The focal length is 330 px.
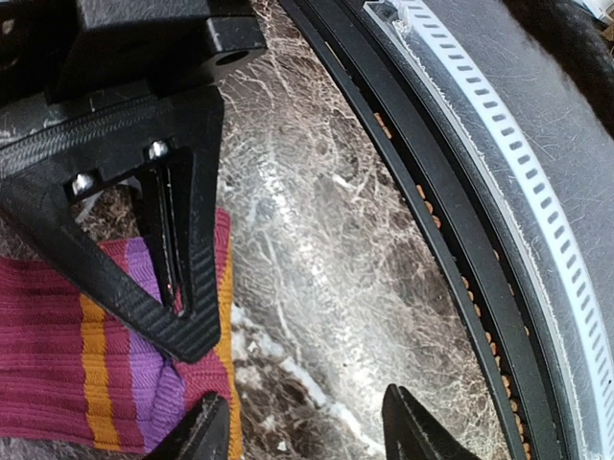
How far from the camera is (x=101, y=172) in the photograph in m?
0.062

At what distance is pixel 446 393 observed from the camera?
0.420 feet

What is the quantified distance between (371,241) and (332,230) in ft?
0.060

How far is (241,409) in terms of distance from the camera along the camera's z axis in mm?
108

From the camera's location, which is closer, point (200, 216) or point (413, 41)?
point (200, 216)

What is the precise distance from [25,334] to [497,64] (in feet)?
1.109

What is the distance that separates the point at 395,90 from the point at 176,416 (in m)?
0.188

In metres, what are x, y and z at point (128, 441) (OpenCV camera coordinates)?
(-0.061, 0.075, 0.090)

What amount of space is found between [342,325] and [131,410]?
0.087 meters

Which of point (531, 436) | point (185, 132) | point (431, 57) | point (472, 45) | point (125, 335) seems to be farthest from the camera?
point (472, 45)

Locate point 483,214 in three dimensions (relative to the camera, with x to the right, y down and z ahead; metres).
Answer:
(0.101, -0.009, 0.162)

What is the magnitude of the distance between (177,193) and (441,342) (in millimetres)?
125

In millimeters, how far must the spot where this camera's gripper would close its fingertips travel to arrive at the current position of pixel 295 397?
25

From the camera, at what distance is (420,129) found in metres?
0.167

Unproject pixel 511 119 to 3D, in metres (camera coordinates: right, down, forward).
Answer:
(0.151, -0.079, 0.191)

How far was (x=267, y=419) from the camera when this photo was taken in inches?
4.33

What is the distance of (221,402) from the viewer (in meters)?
0.088

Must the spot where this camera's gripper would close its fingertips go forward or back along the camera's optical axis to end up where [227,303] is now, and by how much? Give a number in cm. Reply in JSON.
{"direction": "forward", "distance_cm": 1.9}

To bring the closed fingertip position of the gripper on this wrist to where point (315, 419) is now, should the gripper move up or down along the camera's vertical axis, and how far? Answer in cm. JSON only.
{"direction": "down", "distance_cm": 1.9}

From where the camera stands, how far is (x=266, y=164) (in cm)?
14.0

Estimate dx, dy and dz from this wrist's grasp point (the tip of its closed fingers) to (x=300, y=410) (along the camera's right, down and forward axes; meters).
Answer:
(-0.002, 0.015, 0.021)

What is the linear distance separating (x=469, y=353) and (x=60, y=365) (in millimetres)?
174

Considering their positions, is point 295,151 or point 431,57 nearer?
point 295,151

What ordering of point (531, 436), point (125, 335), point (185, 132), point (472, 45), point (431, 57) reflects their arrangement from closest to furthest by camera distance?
point (185, 132), point (125, 335), point (531, 436), point (431, 57), point (472, 45)

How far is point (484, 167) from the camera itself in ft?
0.552

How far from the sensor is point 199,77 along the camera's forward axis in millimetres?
70

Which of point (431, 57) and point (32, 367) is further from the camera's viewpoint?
point (431, 57)
